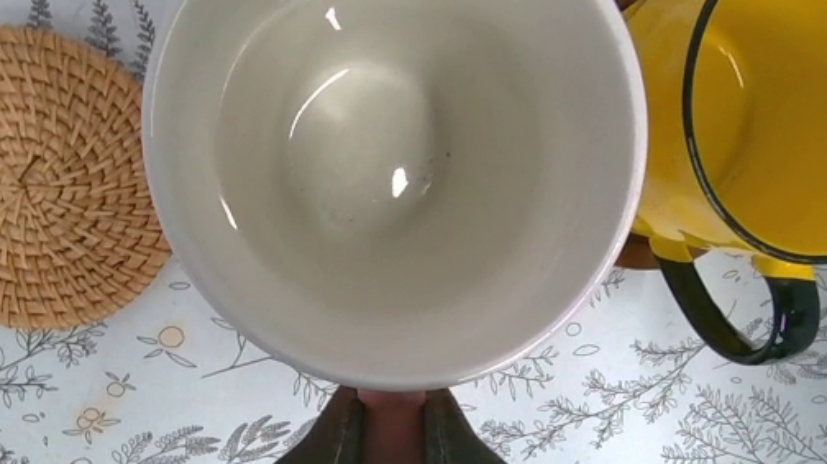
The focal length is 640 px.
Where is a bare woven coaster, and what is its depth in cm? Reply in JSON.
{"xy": [20, 223], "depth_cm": 20.7}
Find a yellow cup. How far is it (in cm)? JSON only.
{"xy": [786, 51], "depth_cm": 21.2}
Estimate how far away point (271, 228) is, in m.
0.129
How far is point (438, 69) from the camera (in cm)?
13.0
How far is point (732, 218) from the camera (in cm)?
16.0
